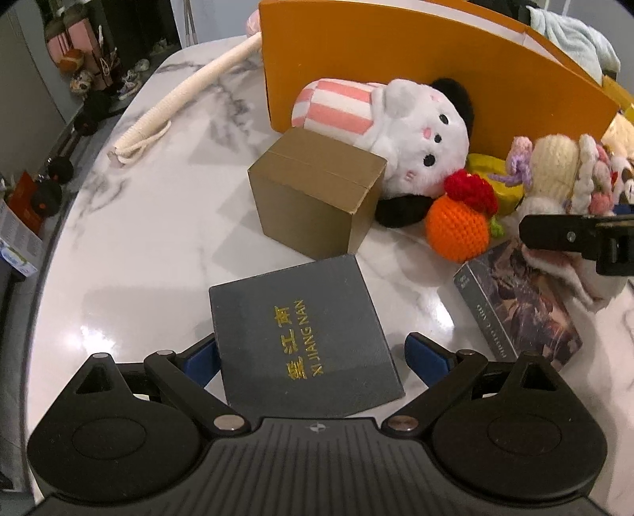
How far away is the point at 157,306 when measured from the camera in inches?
6.58

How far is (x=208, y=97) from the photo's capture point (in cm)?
27.9

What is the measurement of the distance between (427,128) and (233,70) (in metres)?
0.296

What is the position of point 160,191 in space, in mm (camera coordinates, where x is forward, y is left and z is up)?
(212, 128, 61)

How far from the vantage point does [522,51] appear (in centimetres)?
12.2

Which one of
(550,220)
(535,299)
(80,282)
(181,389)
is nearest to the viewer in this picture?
(181,389)

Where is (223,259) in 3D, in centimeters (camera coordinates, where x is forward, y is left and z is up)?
(18.2, 5.9, 0.4)

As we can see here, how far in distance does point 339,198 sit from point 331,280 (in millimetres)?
37

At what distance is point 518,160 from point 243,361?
186mm

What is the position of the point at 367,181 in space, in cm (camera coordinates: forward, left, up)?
(13.3, -2.3, 3.9)

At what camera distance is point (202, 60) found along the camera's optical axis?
1.117 ft

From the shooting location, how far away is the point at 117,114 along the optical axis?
63.11 inches

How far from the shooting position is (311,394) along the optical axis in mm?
112

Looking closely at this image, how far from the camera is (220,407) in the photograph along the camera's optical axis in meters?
0.066

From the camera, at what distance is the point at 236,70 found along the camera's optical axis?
1.022 ft

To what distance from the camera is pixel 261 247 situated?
18.5cm

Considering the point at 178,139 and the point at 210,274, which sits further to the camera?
the point at 178,139

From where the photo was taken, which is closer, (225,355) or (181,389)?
(181,389)

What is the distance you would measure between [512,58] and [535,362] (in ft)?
0.624

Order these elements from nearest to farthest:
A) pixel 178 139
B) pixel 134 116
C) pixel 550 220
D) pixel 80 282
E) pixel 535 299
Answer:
pixel 550 220 < pixel 535 299 < pixel 80 282 < pixel 178 139 < pixel 134 116

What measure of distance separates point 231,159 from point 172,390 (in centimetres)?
20.0

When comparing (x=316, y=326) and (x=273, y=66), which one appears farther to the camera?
(x=273, y=66)

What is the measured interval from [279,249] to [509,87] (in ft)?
0.665
